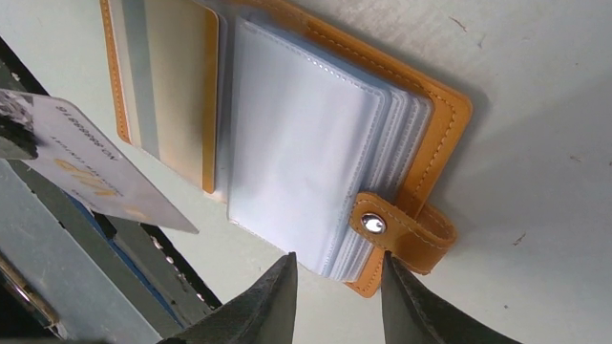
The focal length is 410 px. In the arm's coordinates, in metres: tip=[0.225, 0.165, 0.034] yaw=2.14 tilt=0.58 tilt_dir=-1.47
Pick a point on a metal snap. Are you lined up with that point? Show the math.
Metal snap: pixel (383, 227)
Spot straight below the gripper: (357, 240)
Error right in the picture: about 0.013 m
Error up in the picture: about 0.014 m
Picture right, in the arm's axes = (cos(yaw), sin(yaw)) = (cos(2.14), sin(2.14)) = (-0.539, 0.842)
Picture up, in the arm's axes = (-sin(yaw), cos(yaw)) = (-0.842, -0.539)
Move = error right * picture right + error up * picture up = 0.013 * (-0.539, 0.842) + 0.014 * (-0.842, -0.539) = (-0.019, 0.003) m
New position = tip + move = (0.225, 0.165) + (-0.019, 0.003) = (0.206, 0.168) m
Distance to move = sqrt((-0.019)^2 + 0.003^2) = 0.019 m
Lined up (within 0.02 m)? 0.019 < 0.02, so yes
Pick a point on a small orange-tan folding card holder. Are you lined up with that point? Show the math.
Small orange-tan folding card holder: pixel (316, 139)
Spot straight below the gripper: (357, 240)
Error right in the picture: about -0.015 m
Error up in the picture: about 0.040 m
Picture right, in the arm's axes = (cos(yaw), sin(yaw)) = (cos(2.14), sin(2.14)) = (-0.539, 0.842)
Picture up, in the arm's axes = (-sin(yaw), cos(yaw)) = (-0.842, -0.539)
Move = error right * picture right + error up * picture up = -0.015 * (-0.539, 0.842) + 0.040 * (-0.842, -0.539) = (-0.026, -0.034) m
New position = tip + move = (0.225, 0.165) + (-0.026, -0.034) = (0.199, 0.131) m
Distance to move = sqrt((-0.026)^2 + (-0.034)^2) = 0.043 m
Lined up (within 0.02 m)? 0.043 >= 0.02, so no
